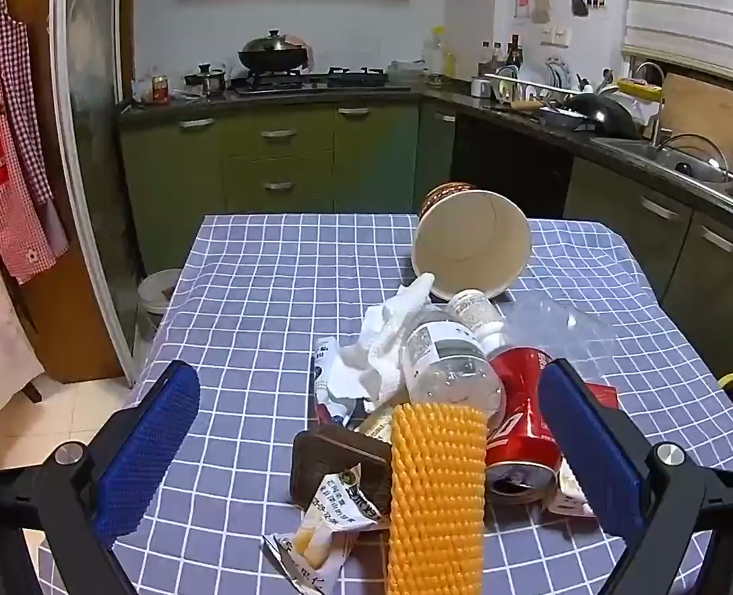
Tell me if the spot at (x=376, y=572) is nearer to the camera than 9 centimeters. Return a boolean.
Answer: False
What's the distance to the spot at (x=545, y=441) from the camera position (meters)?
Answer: The spot at (x=545, y=441) sits about 0.235 meters away.
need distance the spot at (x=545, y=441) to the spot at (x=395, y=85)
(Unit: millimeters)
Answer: They're about 1825 millimeters apart.
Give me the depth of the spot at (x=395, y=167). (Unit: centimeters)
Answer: Depth: 178.2 centimeters.
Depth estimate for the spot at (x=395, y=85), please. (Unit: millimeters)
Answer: 1719 millimeters, roughly.
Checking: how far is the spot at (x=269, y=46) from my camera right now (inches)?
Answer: Roughly 57.9 inches.
